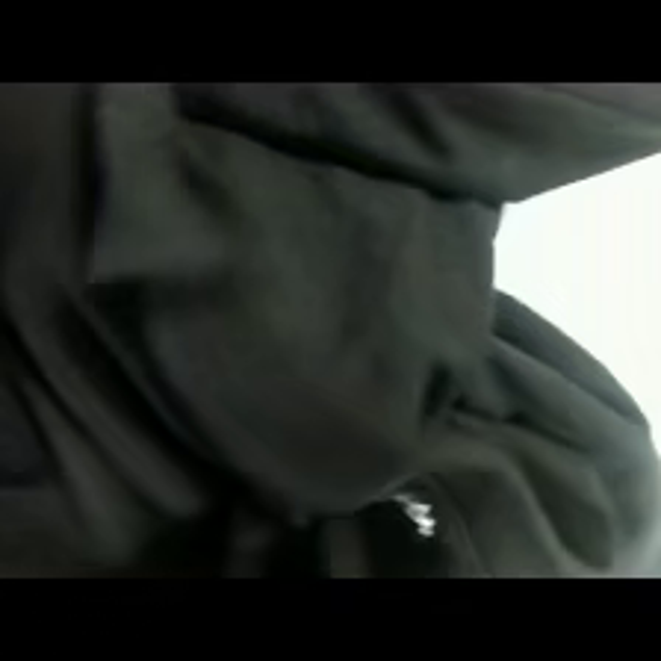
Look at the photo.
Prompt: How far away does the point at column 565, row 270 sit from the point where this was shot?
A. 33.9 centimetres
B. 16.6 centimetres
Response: B

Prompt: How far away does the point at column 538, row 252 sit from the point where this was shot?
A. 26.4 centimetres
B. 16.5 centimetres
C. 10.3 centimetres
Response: B

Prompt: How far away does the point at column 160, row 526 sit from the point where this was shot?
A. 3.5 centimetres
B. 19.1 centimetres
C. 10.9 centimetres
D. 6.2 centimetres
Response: B

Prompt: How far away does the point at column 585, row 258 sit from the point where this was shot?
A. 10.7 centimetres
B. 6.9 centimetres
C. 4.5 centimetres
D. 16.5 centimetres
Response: D

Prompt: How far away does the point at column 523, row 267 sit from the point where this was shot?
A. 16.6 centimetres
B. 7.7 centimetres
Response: A

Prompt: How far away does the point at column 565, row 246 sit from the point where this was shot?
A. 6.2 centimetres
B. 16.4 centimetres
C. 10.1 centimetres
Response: B

